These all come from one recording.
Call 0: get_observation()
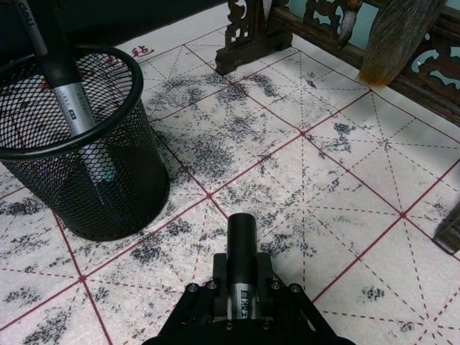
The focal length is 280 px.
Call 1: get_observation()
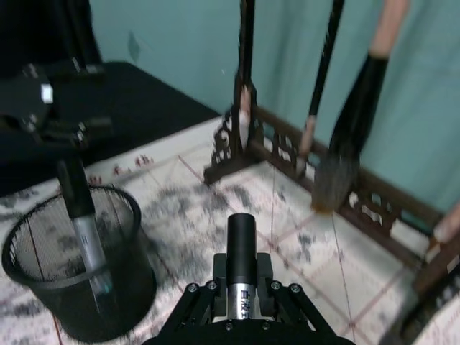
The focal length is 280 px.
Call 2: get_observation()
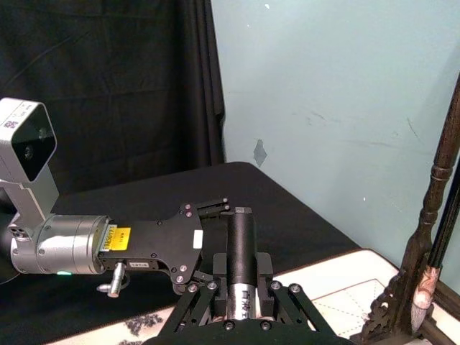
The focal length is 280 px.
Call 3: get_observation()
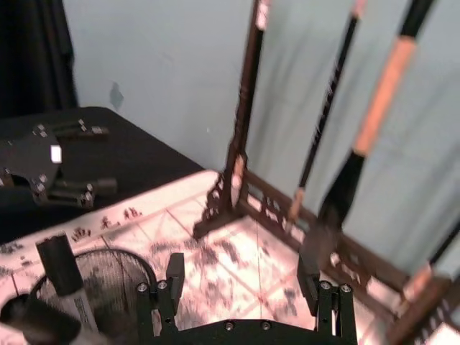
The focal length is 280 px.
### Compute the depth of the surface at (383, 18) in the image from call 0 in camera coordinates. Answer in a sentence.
Looking through the camera, the surface at (383, 18) in the image from call 0 is about 16.1 cm away.

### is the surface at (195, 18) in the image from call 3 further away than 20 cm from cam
Yes.

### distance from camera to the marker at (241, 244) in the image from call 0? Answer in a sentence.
Along the camera's viewing axis, the marker at (241, 244) in the image from call 0 is 15.6 cm out.

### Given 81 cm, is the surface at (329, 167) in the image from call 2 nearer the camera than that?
Yes.

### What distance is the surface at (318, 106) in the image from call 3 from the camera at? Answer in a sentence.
Measured from the camera, the surface at (318, 106) in the image from call 3 is 37.1 cm away.

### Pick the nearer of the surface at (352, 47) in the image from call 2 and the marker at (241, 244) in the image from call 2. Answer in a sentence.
Looking at the surface at (352, 47) in the image from call 2 and the marker at (241, 244) in the image from call 2, what sits nearer the lens is the marker at (241, 244) in the image from call 2.

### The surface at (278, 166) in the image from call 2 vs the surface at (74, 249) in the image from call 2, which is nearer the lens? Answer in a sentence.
Looking at the surface at (278, 166) in the image from call 2 and the surface at (74, 249) in the image from call 2, what sits nearer the lens is the surface at (74, 249) in the image from call 2.

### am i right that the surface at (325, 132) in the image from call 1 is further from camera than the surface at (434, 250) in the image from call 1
Yes.

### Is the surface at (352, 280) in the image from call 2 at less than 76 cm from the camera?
Yes.

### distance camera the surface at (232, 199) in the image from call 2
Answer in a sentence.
In camera coordinates, the surface at (232, 199) in the image from call 2 has a depth of 59.5 cm.

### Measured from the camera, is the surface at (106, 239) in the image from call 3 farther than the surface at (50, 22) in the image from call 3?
No.

